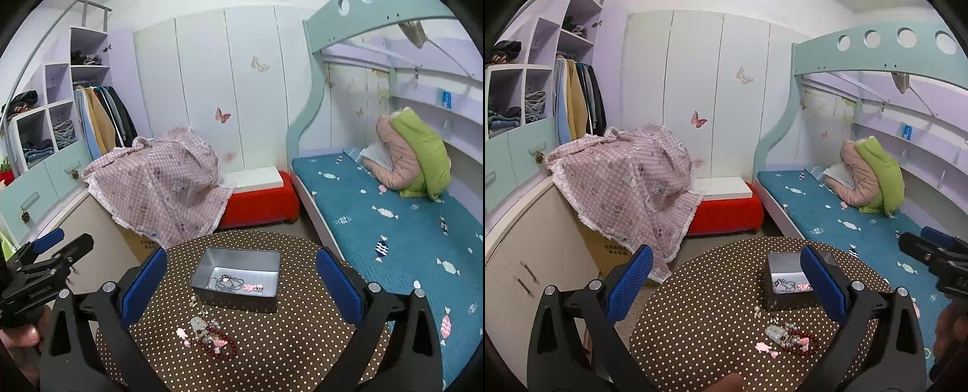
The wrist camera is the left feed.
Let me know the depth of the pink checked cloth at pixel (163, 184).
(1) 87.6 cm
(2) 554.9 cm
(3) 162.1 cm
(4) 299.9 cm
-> (1) 87.6 cm
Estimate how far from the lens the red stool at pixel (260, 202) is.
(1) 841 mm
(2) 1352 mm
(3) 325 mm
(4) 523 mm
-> (2) 1352 mm
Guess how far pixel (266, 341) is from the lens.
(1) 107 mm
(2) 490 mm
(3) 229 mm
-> (3) 229 mm
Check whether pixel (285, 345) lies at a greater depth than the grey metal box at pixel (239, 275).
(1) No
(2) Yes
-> (1) No
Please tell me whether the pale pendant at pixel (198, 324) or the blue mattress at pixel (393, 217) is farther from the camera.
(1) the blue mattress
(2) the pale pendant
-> (1) the blue mattress
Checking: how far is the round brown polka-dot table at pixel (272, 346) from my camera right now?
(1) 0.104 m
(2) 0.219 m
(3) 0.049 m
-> (2) 0.219 m
